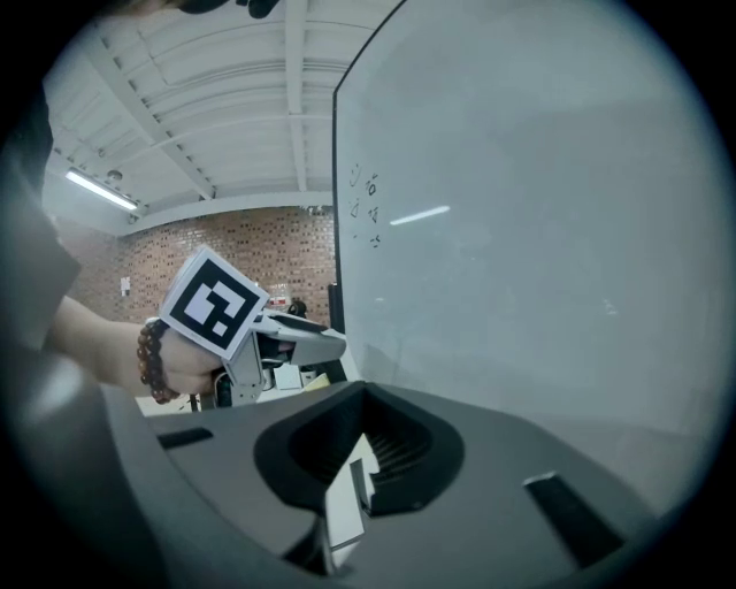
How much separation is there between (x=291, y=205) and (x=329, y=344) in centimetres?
269.1

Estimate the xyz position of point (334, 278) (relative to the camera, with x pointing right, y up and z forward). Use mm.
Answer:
(-466, 189, 2442)

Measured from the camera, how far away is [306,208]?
2.35m

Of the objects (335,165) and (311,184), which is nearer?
(335,165)

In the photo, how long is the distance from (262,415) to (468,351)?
141 millimetres

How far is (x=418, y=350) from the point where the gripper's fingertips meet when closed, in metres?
0.09

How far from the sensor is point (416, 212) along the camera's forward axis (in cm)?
16.0

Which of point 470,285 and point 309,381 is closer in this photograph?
point 470,285

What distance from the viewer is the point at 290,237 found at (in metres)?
2.29

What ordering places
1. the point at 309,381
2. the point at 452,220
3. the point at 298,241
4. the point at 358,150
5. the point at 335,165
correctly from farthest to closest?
the point at 298,241 → the point at 309,381 → the point at 335,165 → the point at 358,150 → the point at 452,220

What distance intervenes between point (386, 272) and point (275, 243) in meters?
2.50

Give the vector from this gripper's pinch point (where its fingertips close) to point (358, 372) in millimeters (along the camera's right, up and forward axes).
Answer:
(-8, -88, 182)

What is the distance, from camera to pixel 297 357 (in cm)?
17.4

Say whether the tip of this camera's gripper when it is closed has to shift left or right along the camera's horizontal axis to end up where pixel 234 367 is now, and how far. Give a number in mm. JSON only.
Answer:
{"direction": "left", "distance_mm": 115}

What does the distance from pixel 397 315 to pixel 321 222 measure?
255.0 cm

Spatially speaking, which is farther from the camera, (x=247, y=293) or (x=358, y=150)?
(x=358, y=150)

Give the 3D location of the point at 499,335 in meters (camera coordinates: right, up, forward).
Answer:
(0.093, -0.030, 0.102)

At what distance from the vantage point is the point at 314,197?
2.37 m

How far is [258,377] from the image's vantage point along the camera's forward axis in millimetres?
145

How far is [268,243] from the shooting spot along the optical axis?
220.3 cm

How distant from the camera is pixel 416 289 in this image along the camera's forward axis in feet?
0.55

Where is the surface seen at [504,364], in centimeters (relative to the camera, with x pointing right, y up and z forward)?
(9.7, -5.1, 9.8)

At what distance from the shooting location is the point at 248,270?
2.13 meters

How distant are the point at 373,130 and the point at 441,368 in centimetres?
32.6

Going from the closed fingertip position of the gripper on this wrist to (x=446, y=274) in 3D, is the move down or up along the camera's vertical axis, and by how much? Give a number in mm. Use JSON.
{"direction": "up", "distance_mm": 68}

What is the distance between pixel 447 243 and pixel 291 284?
2.41 m

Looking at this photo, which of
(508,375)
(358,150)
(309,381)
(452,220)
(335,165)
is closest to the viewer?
(508,375)
